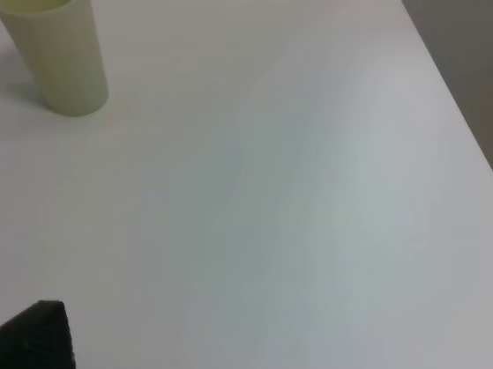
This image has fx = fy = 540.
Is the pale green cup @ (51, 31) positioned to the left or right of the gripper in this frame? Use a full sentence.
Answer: Compared with the jaws, the pale green cup @ (51, 31) is off to the left.
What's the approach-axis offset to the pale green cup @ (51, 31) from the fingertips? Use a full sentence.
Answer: The approach-axis offset between the TCP and the pale green cup @ (51, 31) is 0.333m.
